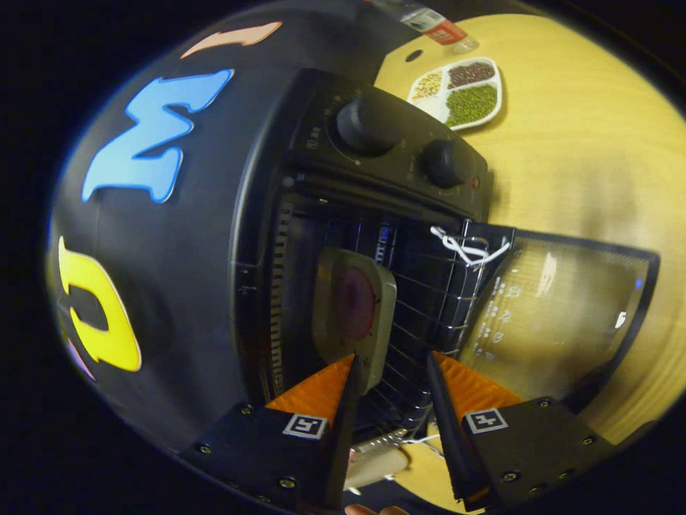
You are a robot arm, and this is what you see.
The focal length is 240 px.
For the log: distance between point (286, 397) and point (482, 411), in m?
Approx. 0.088 meters

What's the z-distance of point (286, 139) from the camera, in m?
Approx. 0.087 meters

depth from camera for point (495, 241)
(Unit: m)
Approx. 0.128 meters

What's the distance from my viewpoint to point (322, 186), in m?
Approx. 0.103 meters

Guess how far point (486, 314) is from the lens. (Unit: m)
Approx. 0.167 meters

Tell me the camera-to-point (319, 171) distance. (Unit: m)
Approx. 0.099 meters

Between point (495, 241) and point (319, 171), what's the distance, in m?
Approx. 0.121 meters

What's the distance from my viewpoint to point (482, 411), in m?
Approx. 0.055 meters

